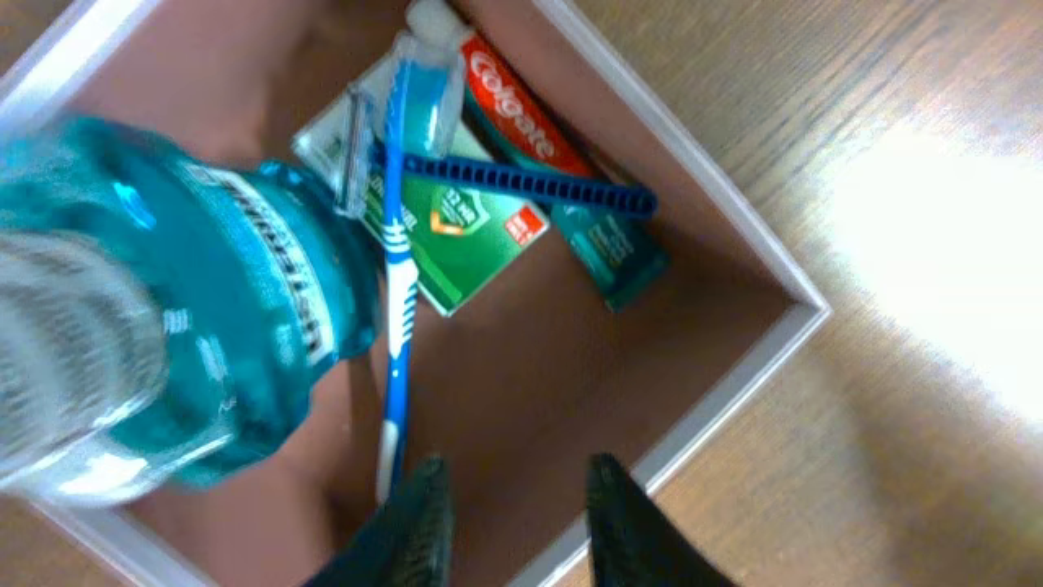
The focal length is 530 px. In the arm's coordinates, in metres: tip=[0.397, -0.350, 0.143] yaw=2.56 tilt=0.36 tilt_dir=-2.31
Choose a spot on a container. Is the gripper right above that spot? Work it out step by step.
Container: at (574, 380)
Going straight down, the gripper lands at: (502, 339)
Error right in the picture ≈ 0.033 m
Error up in the picture ≈ -0.019 m
Picture right, in the arm's axes = (cos(yaw), sin(yaw)) = (cos(2.56), sin(2.56)) = (-0.836, 0.549)
Picture up, in the arm's axes = (-sin(yaw), cos(yaw)) = (-0.549, -0.836)
Move = error right × picture right + error up × picture up = 0.033 × (-0.836, 0.549) + (-0.019) × (-0.549, -0.836) = (-0.017, 0.034) m
Target = tip + move = (0.397, -0.350) + (-0.017, 0.034) = (0.380, -0.316) m
Length of the move = √((-0.017)² + 0.034²) = 0.038 m
Lined up (within 0.02 m)? 0.038 ≥ 0.02, so no
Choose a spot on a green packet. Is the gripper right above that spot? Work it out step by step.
Green packet: at (473, 227)
Going straight down, the gripper lands at: (502, 339)
Error right in the picture ≈ -0.012 m
Error up in the picture ≈ 0.049 m
Picture right, in the arm's axes = (cos(yaw), sin(yaw)) = (cos(2.56), sin(2.56)) = (-0.836, 0.549)
Picture up, in the arm's axes = (-sin(yaw), cos(yaw)) = (-0.549, -0.836)
Move = error right × picture right + error up × picture up = -0.012 × (-0.836, 0.549) + 0.049 × (-0.549, -0.836) = (-0.017, -0.048) m
Target = tip + move = (0.397, -0.350) + (-0.017, -0.048) = (0.380, -0.398) m
Length of the move = √((-0.017)² + (-0.048)²) = 0.051 m
Lined up (within 0.02 m)? 0.051 ≥ 0.02, so no
